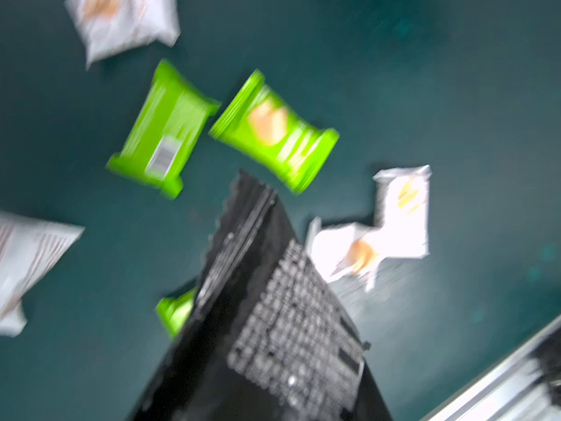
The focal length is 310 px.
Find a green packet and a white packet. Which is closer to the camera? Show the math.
Green packet: at (257, 126), depth ≈ 24.3 cm
White packet: at (122, 8), depth ≈ 21.8 cm
Depths: 21.8 < 24.3
Closer: white packet
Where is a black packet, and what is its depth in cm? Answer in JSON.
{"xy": [294, 386], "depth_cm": 6.1}
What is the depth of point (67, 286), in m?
0.22
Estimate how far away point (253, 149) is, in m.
0.24
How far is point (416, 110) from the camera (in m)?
0.30
